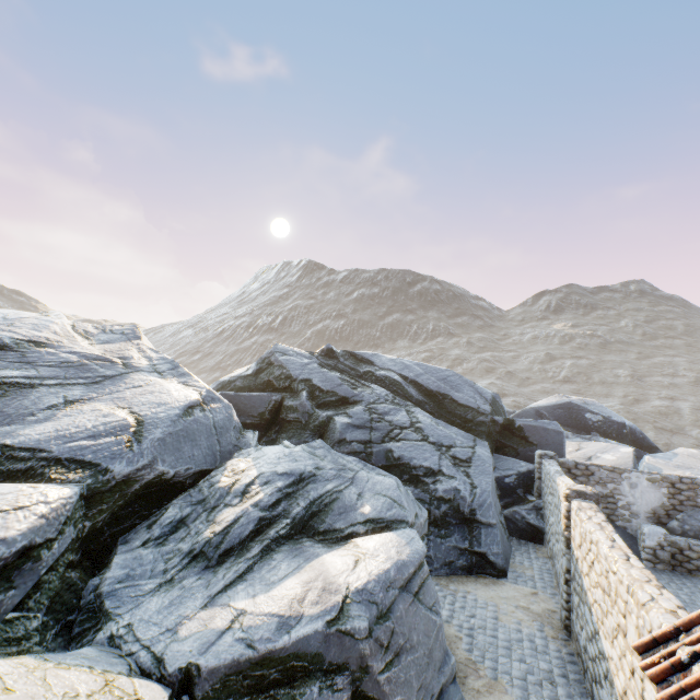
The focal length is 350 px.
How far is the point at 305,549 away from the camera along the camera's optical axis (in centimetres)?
679

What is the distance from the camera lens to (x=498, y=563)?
409 inches

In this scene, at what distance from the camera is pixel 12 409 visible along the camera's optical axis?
7.81 meters

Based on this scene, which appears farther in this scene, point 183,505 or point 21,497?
point 183,505

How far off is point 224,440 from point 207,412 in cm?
95

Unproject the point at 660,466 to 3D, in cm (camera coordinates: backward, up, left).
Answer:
(-1589, -529, -1408)

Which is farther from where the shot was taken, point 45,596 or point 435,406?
point 435,406

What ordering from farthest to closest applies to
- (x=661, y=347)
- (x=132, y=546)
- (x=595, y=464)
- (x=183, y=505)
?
(x=661, y=347) > (x=595, y=464) > (x=183, y=505) > (x=132, y=546)

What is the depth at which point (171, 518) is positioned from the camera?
7.39 m

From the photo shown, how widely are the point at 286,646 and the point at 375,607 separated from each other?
1.42 metres

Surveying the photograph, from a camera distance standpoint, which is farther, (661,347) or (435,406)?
(661,347)

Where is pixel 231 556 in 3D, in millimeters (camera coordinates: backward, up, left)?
(-6551, -3859, 2221)

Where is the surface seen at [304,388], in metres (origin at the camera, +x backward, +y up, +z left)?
(-14.97, -1.66, 1.94)

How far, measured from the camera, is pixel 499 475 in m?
14.3

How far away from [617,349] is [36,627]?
287 feet

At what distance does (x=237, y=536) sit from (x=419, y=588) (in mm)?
3513

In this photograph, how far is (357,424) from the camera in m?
13.3

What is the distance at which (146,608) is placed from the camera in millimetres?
5602

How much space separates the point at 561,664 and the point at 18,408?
1279 centimetres

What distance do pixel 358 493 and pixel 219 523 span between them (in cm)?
324

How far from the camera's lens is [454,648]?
24.0ft

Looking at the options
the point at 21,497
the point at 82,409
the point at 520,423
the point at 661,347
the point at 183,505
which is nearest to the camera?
the point at 21,497

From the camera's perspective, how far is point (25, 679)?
10.9ft
